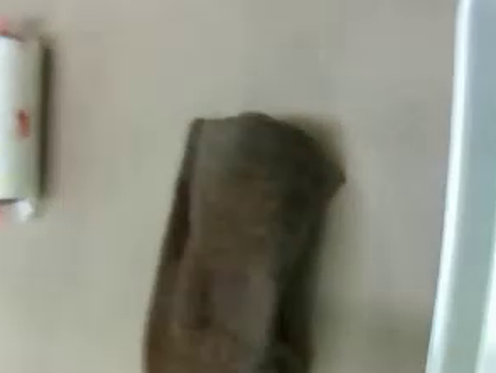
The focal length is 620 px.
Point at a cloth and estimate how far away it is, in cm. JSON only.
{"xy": [228, 318], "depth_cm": 27.0}
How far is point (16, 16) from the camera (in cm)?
41.1
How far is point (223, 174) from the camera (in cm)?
26.5
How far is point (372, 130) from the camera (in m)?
0.274
